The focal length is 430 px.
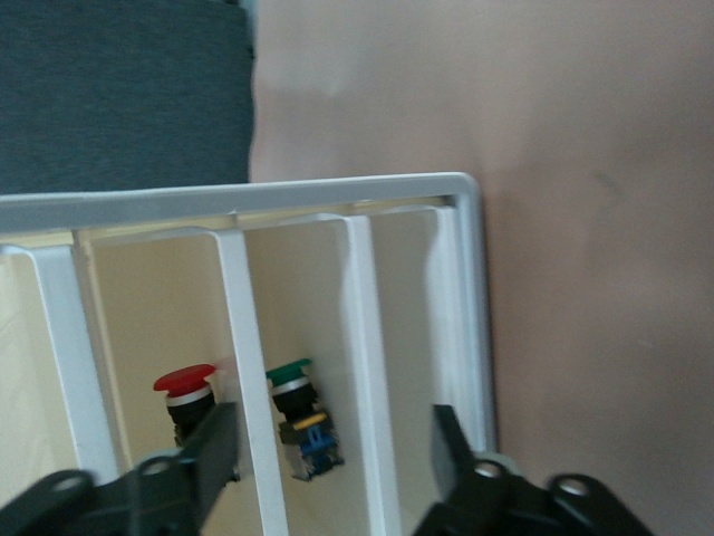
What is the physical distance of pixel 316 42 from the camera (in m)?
0.419

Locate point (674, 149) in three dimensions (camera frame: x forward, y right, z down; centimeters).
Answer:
(17.9, 13.1, -5.2)

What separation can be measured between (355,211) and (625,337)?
147 mm

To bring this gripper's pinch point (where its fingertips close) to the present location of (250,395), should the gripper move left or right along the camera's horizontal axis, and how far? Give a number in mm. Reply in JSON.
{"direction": "left", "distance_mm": 42}

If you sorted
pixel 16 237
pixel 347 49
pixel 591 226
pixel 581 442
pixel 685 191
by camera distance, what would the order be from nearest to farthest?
pixel 16 237, pixel 685 191, pixel 591 226, pixel 581 442, pixel 347 49

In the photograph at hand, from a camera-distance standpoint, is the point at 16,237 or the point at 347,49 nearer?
the point at 16,237

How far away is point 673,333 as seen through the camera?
18.8 centimetres

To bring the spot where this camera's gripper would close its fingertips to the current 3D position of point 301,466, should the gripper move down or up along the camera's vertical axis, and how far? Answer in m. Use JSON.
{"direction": "down", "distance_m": 0.071}

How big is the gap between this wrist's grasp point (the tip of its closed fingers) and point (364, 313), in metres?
0.080

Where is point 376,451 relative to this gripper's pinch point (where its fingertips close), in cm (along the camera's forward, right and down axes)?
(7.5, 1.9, 3.7)

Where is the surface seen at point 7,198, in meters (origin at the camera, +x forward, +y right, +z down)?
(0.148, -0.122, -0.026)

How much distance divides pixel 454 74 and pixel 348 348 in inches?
7.31

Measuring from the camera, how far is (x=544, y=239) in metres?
0.237

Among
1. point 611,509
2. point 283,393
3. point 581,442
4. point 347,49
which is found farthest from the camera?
point 347,49

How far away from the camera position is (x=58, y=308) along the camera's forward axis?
0.515 feet

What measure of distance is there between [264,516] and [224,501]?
0.219 ft

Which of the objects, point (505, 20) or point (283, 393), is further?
point (283, 393)

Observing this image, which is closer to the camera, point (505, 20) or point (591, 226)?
point (591, 226)

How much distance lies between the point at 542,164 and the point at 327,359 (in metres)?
0.170

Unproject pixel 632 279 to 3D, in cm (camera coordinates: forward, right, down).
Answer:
(20.0, 12.7, 0.3)

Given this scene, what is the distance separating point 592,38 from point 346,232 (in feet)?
0.488

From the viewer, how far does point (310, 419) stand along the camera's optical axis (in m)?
0.294

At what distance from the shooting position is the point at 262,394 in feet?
0.677

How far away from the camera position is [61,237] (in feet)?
0.533

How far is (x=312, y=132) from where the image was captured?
450mm

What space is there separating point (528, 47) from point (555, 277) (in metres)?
0.124

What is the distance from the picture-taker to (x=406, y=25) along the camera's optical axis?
30.7cm
